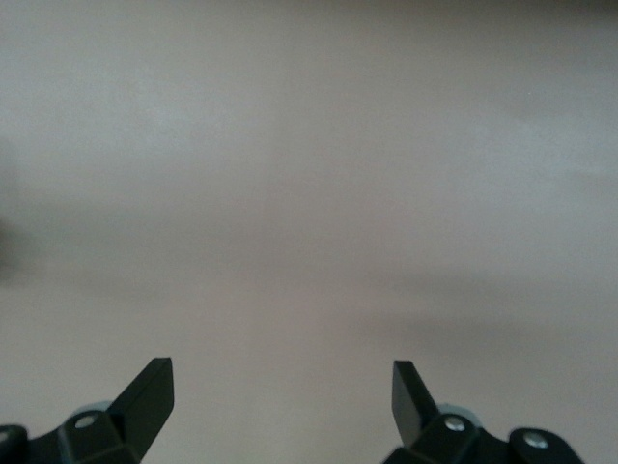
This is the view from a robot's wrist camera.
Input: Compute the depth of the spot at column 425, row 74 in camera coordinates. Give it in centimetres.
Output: I'd say 52.2 centimetres.
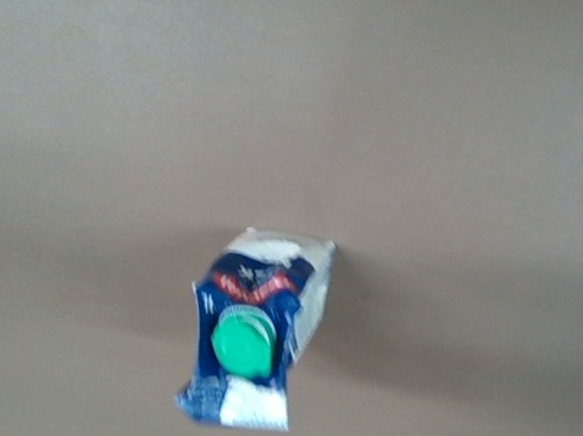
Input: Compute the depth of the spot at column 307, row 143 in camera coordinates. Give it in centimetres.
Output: I'd say 45.9 centimetres.
